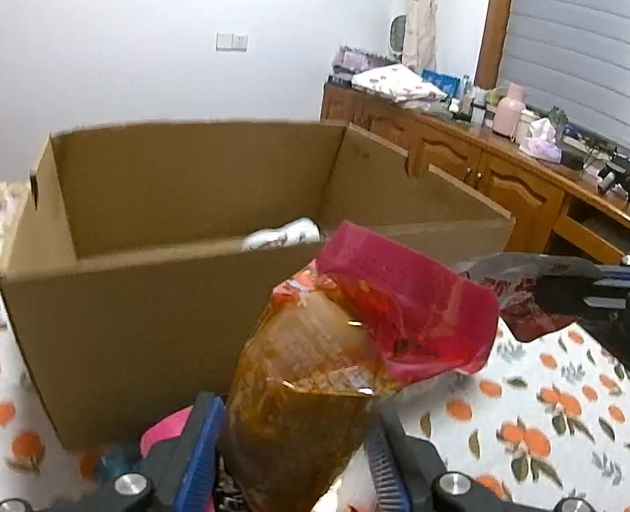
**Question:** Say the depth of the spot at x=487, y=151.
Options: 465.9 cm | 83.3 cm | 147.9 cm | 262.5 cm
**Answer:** 147.9 cm

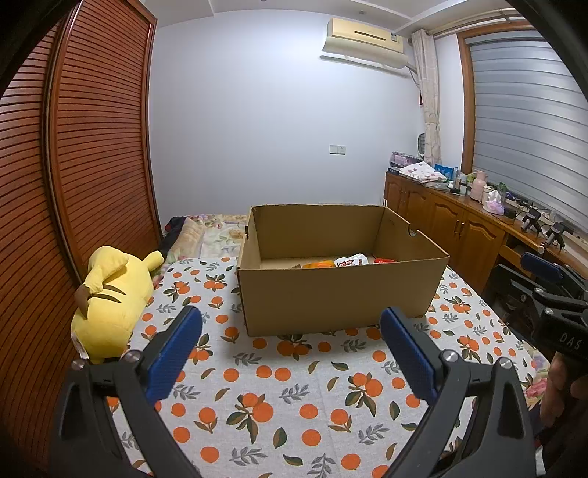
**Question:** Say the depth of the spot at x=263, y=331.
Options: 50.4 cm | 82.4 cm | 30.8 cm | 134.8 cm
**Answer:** 30.8 cm

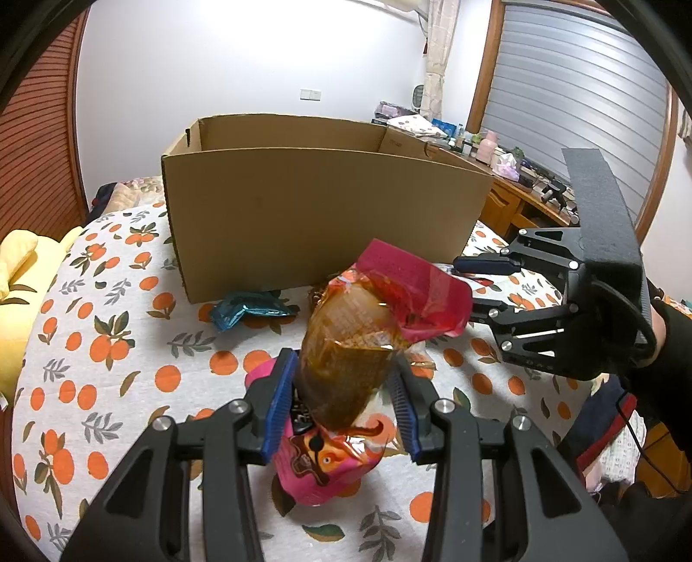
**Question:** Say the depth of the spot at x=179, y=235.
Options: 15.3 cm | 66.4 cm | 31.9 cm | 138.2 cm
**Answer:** 15.3 cm

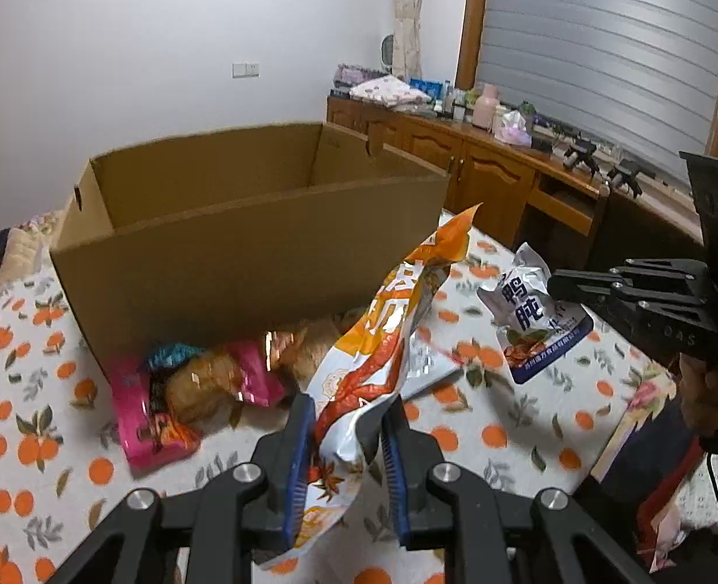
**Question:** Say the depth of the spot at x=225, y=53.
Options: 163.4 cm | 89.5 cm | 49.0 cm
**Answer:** 163.4 cm

